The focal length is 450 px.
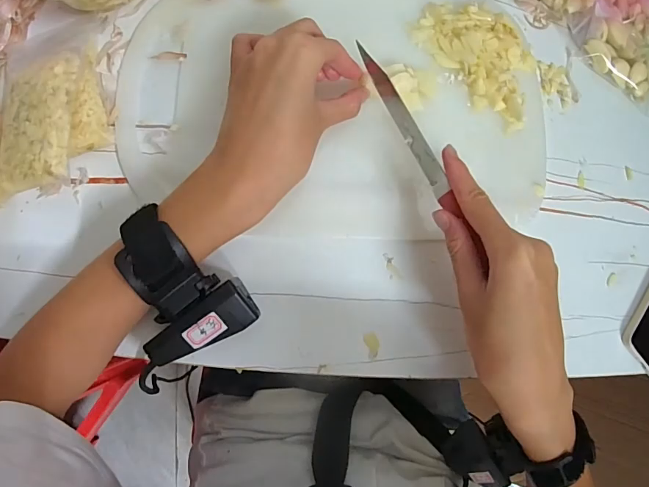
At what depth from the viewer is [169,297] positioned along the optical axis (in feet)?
0.81

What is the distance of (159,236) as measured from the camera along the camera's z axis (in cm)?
22.2

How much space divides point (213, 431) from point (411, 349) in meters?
0.23

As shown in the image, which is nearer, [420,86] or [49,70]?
[49,70]

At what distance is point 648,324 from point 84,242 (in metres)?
0.46

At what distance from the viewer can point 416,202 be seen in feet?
1.01

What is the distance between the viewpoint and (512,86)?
0.30 metres

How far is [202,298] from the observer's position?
0.25m

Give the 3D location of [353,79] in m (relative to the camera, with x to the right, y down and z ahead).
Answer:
(0.020, -0.114, 0.298)

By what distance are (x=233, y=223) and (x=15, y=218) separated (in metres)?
0.18

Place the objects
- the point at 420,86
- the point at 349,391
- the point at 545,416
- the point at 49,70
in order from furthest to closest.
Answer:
the point at 349,391, the point at 420,86, the point at 49,70, the point at 545,416

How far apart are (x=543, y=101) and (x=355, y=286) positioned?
0.718 feet

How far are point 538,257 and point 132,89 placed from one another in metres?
0.28

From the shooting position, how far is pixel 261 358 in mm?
294

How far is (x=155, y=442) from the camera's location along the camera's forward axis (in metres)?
0.95

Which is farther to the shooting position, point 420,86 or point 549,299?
point 420,86

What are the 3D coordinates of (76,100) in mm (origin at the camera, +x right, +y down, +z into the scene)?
(-170, -101, 265)

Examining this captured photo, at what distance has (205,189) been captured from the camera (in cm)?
23.9

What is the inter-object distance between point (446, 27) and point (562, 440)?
11.85 inches

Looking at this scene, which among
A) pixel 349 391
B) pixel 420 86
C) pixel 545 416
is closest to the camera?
pixel 545 416

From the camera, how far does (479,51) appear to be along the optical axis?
0.996 feet

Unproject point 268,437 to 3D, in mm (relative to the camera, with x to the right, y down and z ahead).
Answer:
(-51, 174, 378)
